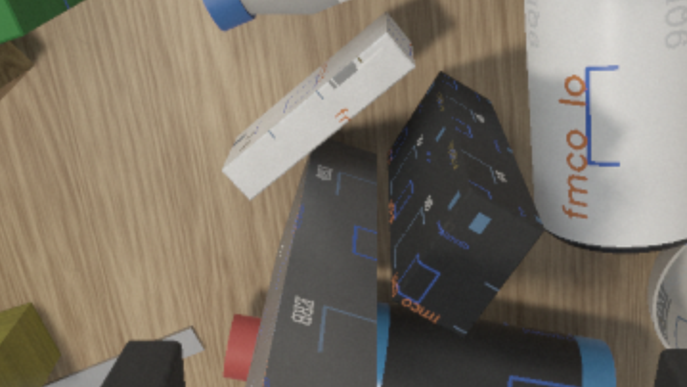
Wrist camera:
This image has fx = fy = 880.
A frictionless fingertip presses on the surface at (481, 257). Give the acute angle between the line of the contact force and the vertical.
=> about 0 degrees
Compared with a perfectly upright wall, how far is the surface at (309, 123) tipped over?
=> about 90 degrees
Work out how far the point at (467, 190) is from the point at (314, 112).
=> about 10.7 cm
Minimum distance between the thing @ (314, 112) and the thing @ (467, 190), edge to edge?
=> about 1.7 cm
